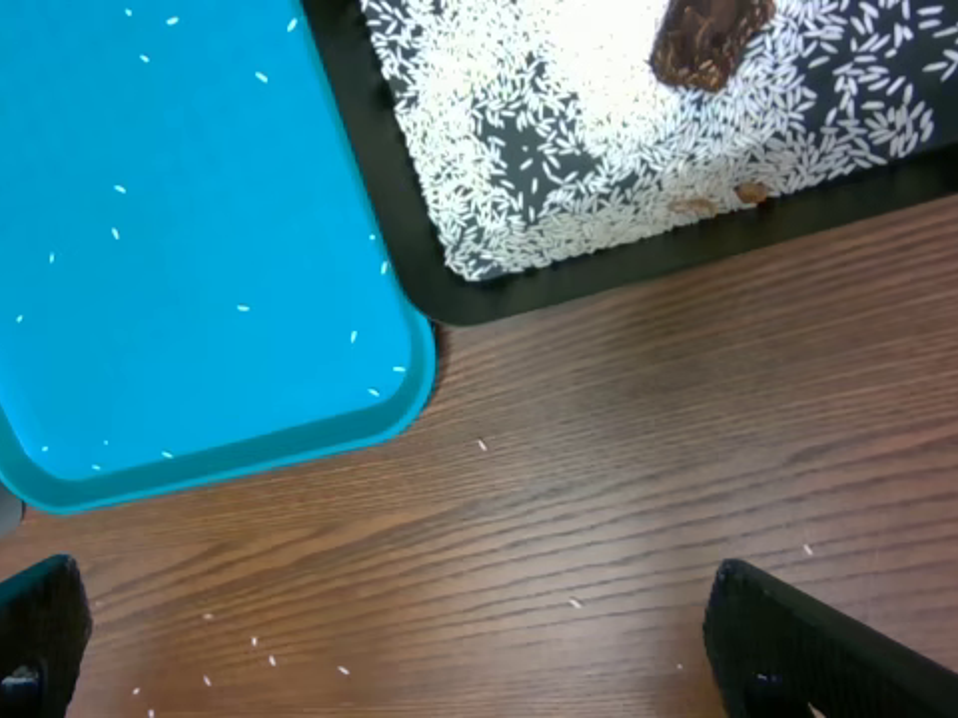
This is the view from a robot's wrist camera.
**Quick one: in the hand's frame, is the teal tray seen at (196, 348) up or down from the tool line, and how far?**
It's 7 centimetres down in the gripper's frame.

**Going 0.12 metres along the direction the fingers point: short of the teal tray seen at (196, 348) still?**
Yep.

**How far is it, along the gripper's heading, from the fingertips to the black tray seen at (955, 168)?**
Around 15 centimetres forward.

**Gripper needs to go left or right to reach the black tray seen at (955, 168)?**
I'm going with right.

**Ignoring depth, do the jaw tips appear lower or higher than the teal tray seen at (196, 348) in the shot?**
In the shot, the jaw tips appear lower than the teal tray seen at (196, 348).

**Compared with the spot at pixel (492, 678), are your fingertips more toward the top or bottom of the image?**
The fingertips are nearer the top of the image than the spot at pixel (492, 678).

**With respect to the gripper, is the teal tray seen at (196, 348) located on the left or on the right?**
I'd say left.

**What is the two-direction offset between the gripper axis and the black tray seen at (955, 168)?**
You'd move 19 centimetres right and 4 centimetres up.

